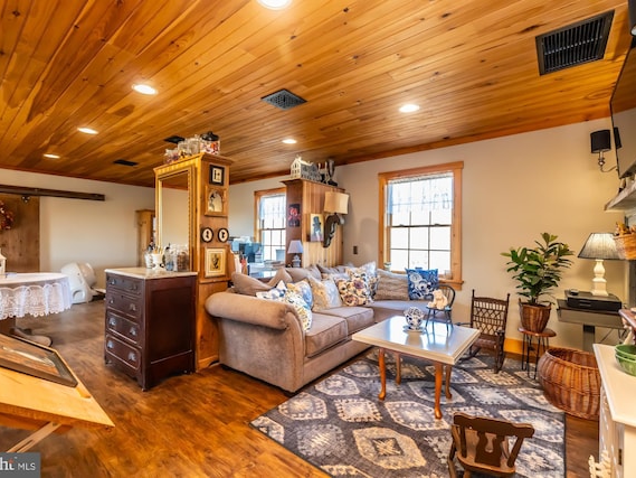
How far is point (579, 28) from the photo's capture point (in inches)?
73.4

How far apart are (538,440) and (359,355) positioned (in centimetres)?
174

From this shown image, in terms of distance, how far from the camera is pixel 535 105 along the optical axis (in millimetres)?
2945

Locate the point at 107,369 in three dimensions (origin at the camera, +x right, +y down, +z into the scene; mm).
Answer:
(-2027, 1262, 3019)

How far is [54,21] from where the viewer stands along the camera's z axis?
183cm

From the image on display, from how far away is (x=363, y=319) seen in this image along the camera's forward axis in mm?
3449

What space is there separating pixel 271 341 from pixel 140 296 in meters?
1.19

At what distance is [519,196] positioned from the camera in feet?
11.8

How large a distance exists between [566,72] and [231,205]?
6042mm

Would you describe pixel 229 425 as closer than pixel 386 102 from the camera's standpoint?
Yes

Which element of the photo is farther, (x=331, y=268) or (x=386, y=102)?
(x=331, y=268)

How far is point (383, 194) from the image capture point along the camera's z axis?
4624 millimetres

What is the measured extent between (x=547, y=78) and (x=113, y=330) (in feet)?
14.4

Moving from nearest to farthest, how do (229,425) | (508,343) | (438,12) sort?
(438,12) < (229,425) < (508,343)

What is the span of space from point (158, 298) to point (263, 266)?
2.78 meters

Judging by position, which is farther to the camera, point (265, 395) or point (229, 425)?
point (265, 395)

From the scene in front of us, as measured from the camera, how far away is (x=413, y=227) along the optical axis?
14.6ft

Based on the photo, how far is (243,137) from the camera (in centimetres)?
394

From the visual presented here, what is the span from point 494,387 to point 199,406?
8.02 feet

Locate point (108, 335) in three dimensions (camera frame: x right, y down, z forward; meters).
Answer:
(-2.05, 0.94, 3.07)

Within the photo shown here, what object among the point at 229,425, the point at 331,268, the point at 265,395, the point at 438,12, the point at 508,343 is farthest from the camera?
the point at 331,268

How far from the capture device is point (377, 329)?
272 cm

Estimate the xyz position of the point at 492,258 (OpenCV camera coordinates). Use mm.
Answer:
(2118, 230, 3752)
